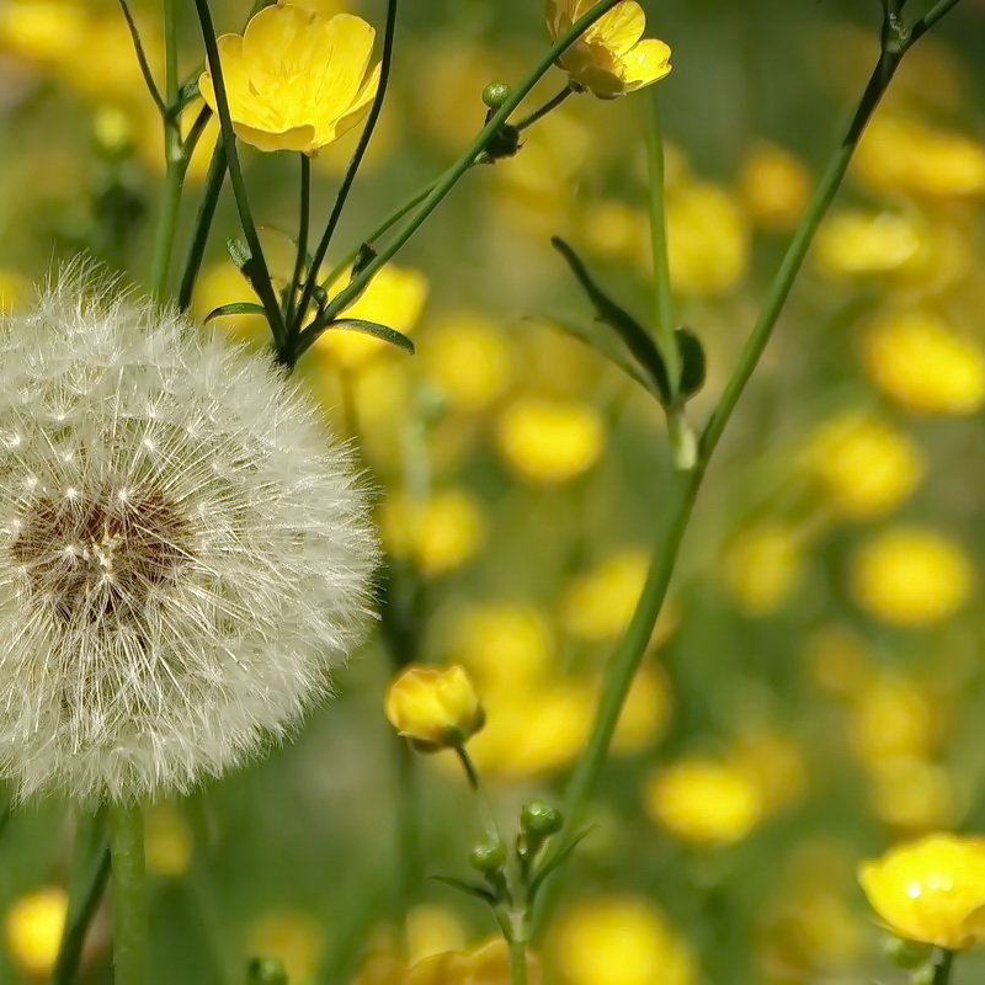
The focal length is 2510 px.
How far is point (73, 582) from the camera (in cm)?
23.8
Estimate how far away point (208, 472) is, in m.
0.242
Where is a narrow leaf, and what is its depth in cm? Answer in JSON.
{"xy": [618, 321], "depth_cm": 23.8}
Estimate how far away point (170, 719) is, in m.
0.234
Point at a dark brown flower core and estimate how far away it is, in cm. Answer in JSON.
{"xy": [102, 549], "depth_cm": 23.7}
